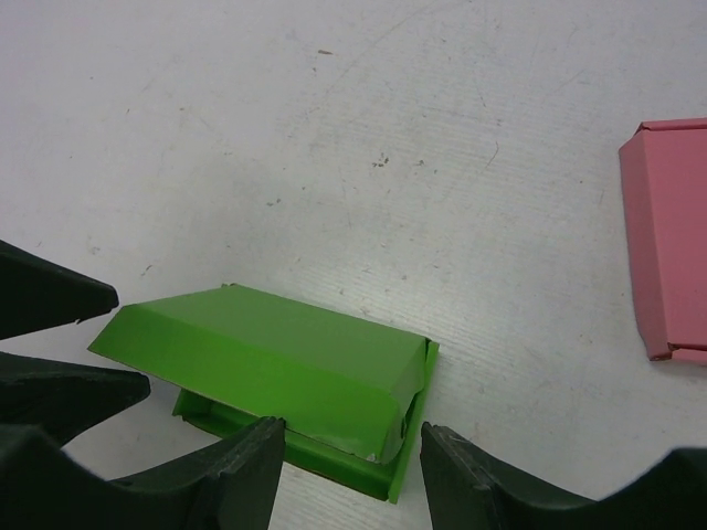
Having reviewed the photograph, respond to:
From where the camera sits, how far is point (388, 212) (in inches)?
11.01

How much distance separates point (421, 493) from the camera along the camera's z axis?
0.734 feet

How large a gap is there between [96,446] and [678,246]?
0.352 meters

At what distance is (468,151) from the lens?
0.280m

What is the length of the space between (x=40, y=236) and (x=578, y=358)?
391 mm

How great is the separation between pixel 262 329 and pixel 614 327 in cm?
18.2

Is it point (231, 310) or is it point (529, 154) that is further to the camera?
point (529, 154)

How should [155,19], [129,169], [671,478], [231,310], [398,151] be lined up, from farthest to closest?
[155,19] > [129,169] > [398,151] > [231,310] > [671,478]

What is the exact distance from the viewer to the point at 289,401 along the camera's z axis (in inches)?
5.89

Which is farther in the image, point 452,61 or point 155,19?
point 155,19

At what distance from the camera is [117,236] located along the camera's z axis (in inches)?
12.75

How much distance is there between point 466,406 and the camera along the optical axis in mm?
232

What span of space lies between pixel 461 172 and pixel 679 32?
0.164 m

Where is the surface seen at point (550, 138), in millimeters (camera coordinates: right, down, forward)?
(125, -78, 270)

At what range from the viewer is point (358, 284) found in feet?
0.881

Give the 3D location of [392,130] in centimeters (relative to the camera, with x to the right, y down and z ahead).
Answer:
(2.8, -9.1, 29.9)

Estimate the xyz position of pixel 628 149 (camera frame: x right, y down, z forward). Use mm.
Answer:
(159, -65, 247)

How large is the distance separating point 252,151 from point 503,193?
0.179m

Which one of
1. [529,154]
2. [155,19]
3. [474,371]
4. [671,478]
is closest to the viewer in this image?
[671,478]

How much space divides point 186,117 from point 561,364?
12.62 inches

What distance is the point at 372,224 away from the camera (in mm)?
280

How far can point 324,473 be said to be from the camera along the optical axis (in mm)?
235

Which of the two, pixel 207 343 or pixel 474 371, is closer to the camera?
pixel 207 343
